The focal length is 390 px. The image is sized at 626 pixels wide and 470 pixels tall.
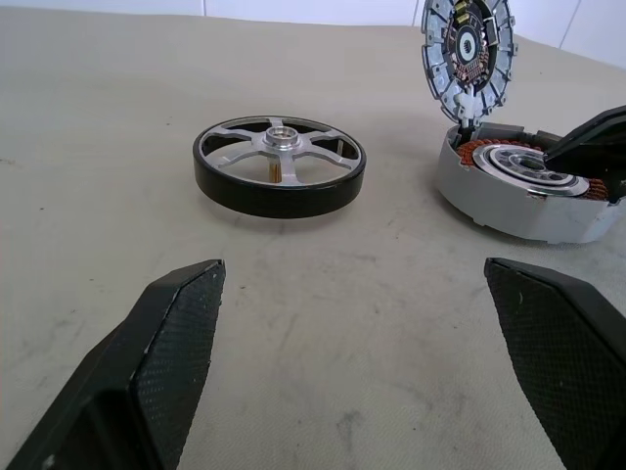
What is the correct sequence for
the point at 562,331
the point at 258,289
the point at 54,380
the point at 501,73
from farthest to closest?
the point at 501,73 → the point at 258,289 → the point at 54,380 → the point at 562,331

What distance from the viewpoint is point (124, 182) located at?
0.205 metres

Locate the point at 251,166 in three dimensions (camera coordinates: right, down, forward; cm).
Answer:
(-3.7, -4.1, 22.7)

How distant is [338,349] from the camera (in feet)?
0.440

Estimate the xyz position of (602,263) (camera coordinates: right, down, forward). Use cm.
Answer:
(14.3, 1.4, 19.3)

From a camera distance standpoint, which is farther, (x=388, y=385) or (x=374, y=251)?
(x=374, y=251)

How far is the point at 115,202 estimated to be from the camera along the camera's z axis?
19.0cm

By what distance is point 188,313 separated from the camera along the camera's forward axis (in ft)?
0.253

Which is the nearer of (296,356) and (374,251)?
(296,356)

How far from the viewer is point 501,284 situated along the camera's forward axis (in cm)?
9.5

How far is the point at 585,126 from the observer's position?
0.580ft

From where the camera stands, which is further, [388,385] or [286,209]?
[286,209]

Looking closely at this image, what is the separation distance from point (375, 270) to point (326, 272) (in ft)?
0.071

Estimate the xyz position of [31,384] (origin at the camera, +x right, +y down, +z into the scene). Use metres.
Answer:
(-0.083, 0.043, 0.112)

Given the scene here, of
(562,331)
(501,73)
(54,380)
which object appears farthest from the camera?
(501,73)

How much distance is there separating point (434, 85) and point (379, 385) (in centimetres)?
16.6

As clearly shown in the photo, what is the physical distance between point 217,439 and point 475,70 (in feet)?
0.755

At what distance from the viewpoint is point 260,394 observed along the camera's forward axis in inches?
4.60

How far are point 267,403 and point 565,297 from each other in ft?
0.275

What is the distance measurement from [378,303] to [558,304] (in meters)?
0.085

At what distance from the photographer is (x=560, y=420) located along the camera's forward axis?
0.072 m

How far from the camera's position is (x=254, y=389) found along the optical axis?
11.8 cm
